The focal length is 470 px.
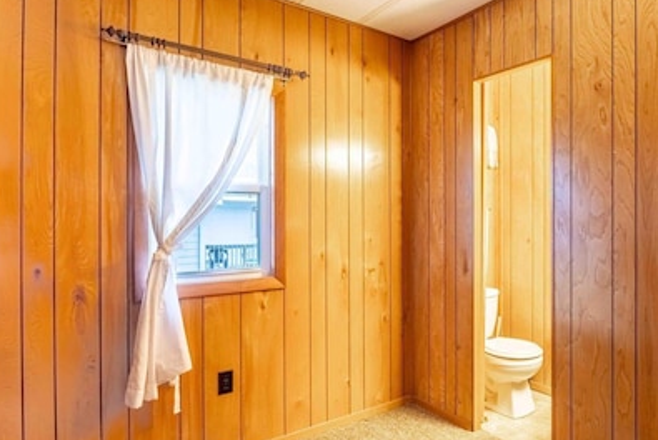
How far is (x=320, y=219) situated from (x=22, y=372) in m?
1.47

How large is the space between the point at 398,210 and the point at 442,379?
1.10 metres

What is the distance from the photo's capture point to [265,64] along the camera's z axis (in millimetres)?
2553

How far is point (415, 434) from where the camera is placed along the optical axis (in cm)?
262

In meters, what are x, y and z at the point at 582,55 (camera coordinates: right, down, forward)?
(1.17, -0.75, 1.98)

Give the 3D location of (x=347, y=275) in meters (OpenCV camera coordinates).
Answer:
(0.13, 0.34, 2.84)

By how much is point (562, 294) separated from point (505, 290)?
1375 mm

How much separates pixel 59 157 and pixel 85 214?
9.8 inches

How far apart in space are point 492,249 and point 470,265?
951mm

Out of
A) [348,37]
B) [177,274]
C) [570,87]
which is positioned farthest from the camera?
[348,37]

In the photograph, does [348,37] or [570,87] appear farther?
[348,37]

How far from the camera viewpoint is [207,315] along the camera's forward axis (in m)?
2.40

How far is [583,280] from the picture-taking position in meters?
1.97

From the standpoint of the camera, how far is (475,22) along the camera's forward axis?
8.46 ft

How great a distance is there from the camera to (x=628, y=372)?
179cm

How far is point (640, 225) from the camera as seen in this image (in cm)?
174

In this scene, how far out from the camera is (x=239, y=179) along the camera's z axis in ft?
8.48

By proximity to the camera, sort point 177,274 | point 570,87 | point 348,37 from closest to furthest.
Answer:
point 570,87, point 177,274, point 348,37

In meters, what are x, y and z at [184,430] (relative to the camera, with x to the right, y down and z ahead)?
(-0.66, 1.01, 2.36)

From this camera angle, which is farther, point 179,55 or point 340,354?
point 340,354

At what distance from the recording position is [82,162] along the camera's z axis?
7.13ft

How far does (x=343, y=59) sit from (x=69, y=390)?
214 centimetres
